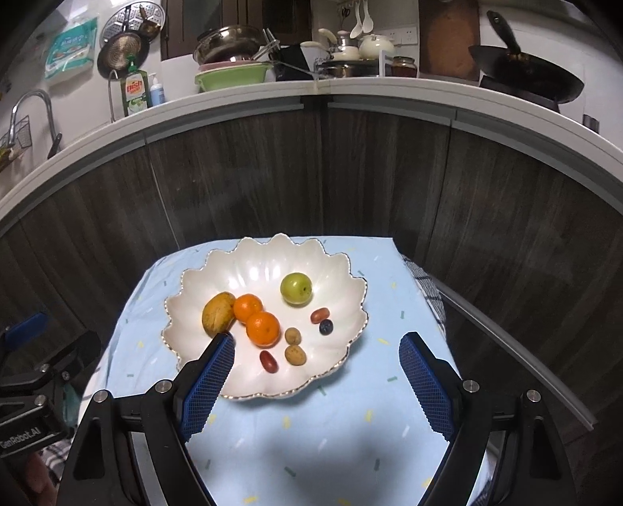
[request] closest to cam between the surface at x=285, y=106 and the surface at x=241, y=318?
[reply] Weighing the surface at x=285, y=106 against the surface at x=241, y=318 for camera distance, the nearer is the surface at x=241, y=318.
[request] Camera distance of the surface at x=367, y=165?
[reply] The surface at x=367, y=165 is at a depth of 0.533 m.
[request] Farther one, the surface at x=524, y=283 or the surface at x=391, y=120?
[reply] From the camera's viewpoint, the farther of the surface at x=524, y=283 and the surface at x=391, y=120 is the surface at x=391, y=120.
